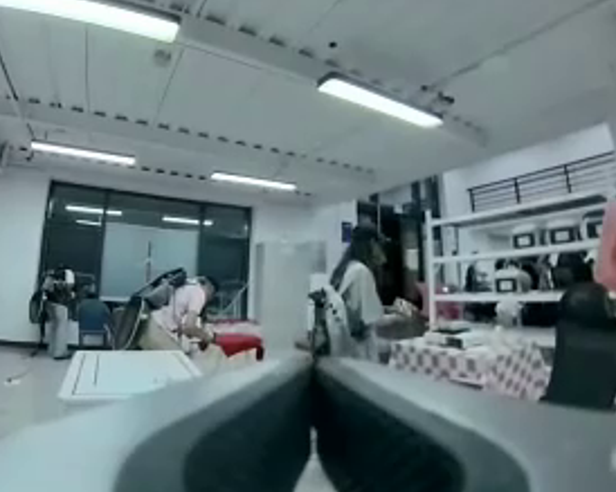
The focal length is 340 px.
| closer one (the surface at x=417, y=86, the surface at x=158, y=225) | surface at x=417, y=86 |
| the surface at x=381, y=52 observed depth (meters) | 2.28 |
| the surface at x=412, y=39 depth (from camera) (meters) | 2.09 |
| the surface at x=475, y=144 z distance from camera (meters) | 3.60 |
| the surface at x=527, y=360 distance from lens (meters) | 2.01 |
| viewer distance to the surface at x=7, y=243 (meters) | 3.86 |
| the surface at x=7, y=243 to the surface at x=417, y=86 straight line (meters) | 5.52 |
